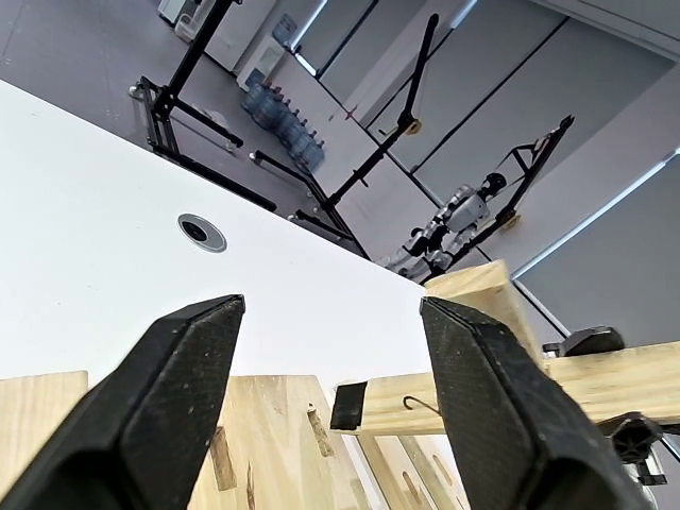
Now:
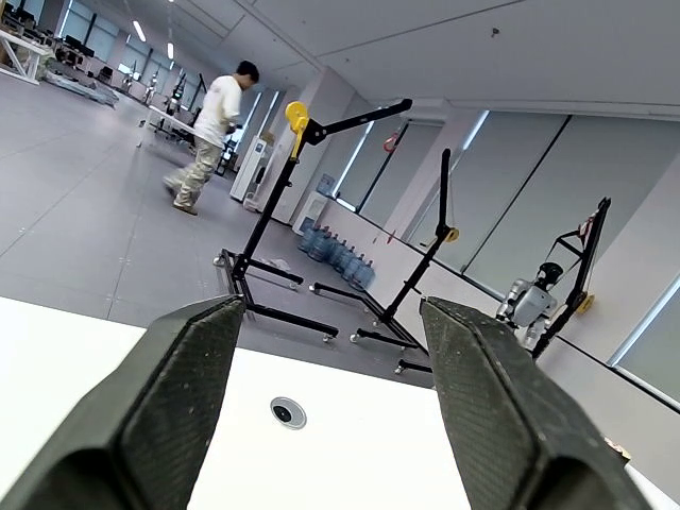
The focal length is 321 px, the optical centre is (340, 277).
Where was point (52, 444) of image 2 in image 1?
on the gripper
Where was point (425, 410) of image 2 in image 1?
[357, 272]
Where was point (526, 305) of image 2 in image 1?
[463, 211]
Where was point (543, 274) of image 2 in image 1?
[487, 184]
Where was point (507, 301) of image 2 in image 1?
[447, 205]
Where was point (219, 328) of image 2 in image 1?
on the gripper
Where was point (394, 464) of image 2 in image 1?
[319, 307]
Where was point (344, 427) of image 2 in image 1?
[270, 264]
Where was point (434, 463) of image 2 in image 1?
[357, 314]
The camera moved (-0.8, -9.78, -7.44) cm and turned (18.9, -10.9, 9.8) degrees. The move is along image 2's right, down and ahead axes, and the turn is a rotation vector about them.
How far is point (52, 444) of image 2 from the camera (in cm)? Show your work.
Same point in image 1: it moves with the camera, so can't triangulate
Estimated depth ≈ 4.9 cm
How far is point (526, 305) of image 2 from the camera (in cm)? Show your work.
Same point in image 1: (463, 211)
Lens distortion: small
Without the rotation = (463, 211) rotated by (-18.9, 10.9, -9.8) degrees = (530, 290)
Shift in y = 290 - 305 = -15 px
Pixels from centre = 290 - 277 = 13 px
Depth = (focal length × move down - pixels from centre × move ahead) / shift = (321 × (-9.78) - 13 × (-7.44)) / (-15) = (-3139.38 - (-96.72)) / (-15) = -3042.66 / (-15) = 202.8 cm
